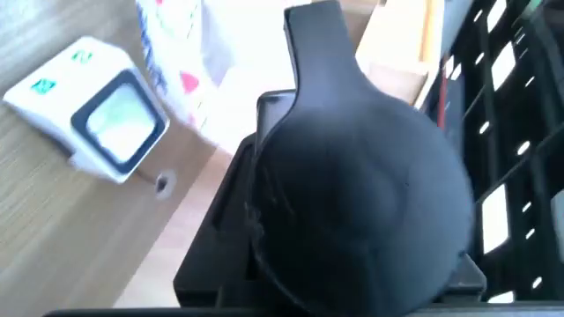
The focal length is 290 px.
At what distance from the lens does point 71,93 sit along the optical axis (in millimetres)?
234

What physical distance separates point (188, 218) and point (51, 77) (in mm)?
341

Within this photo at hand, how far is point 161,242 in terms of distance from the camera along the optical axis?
50.0 cm

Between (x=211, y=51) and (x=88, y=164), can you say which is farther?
(x=211, y=51)

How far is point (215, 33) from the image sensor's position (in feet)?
1.523

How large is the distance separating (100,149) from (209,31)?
27.1 cm

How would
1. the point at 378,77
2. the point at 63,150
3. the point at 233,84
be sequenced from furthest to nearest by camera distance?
the point at 378,77
the point at 233,84
the point at 63,150

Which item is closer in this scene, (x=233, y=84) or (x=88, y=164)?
(x=88, y=164)

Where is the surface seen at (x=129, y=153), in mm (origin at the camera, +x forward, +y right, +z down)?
(299, -160, -3)

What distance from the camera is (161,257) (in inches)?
19.04

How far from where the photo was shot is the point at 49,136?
0.268m

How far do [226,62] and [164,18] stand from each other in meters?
0.207

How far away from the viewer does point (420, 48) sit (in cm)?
92.2

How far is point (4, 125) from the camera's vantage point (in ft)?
0.774

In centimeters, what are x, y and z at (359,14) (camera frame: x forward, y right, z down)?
(72.9, 19.8, -36.2)

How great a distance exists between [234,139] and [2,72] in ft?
0.811

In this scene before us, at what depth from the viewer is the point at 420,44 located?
940mm

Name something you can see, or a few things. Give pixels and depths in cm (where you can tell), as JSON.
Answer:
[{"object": "bag", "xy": [190, 53]}, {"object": "scanner", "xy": [100, 123], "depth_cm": 26.0}]
